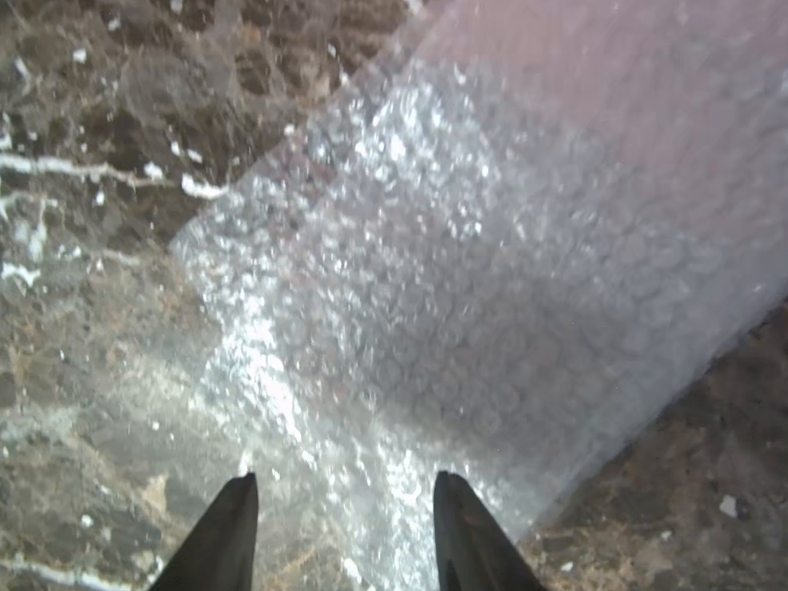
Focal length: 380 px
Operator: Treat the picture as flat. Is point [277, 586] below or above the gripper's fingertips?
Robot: Below.
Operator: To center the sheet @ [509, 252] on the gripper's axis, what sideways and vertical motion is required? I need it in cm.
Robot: Right by 6.5 cm, up by 3.0 cm.
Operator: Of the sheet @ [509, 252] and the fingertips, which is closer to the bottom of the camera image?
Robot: The fingertips.
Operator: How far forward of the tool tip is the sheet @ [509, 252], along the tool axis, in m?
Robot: 0.075 m.
